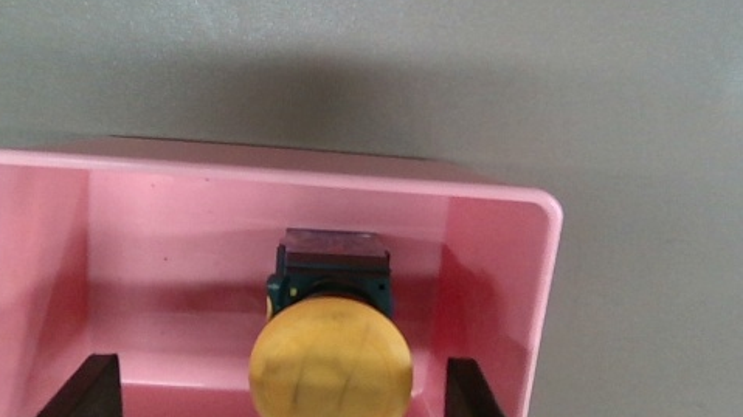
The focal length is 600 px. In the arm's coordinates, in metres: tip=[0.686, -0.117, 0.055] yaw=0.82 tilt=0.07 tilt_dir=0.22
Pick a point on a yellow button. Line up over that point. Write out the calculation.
Yellow button: at (329, 366)
Spot straight below the gripper: (288, 377)
Error right in the image ≈ 0.010 m
Error up in the image ≈ 0.015 m
Image right, in the arm's axes = (cos(yaw), sin(yaw)) = (cos(0.82), sin(0.82)) = (0.682, 0.731)
Image up, in the arm's axes = (-sin(yaw), cos(yaw)) = (-0.731, 0.682)
Move = error right × image right + error up × image up = 0.010 × (0.682, 0.731) + 0.015 × (-0.731, 0.682) = (-0.004, 0.018) m
Goal = tip + move = (0.686, -0.117) + (-0.004, 0.018) = (0.682, -0.099) m
Length of the move = √((-0.004)² + 0.018²) = 0.018 m
Already lined up (within 0.02 m)? 0.018 < 0.02, so yes
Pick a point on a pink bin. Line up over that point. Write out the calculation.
Pink bin: at (129, 248)
Spot straight below the gripper: (288, 377)
Error right in the image ≈ -0.056 m
Error up in the image ≈ 0.020 m
Image right, in the arm's axes = (cos(yaw), sin(yaw)) = (cos(0.82), sin(0.82)) = (0.682, 0.731)
Image up, in the arm's axes = (-sin(yaw), cos(yaw)) = (-0.731, 0.682)
Move = error right × image right + error up × image up = -0.056 × (0.682, 0.731) + 0.020 × (-0.731, 0.682) = (-0.053, -0.027) m
Goal = tip + move = (0.686, -0.117) + (-0.053, -0.027) = (0.633, -0.144) m
Length of the move = √((-0.053)² + (-0.027)²) = 0.059 m
Already lined up (within 0.02 m)? 0.059 ≥ 0.02, so no
